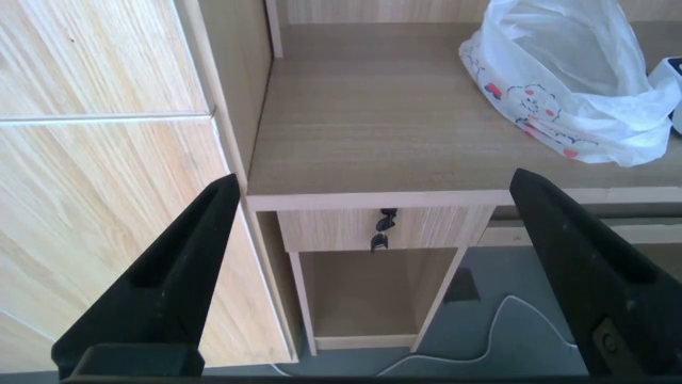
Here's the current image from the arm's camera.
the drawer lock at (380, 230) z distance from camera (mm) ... 468
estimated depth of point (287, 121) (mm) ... 515
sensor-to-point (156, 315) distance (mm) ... 75
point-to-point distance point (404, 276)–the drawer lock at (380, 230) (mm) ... 552
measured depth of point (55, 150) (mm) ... 367
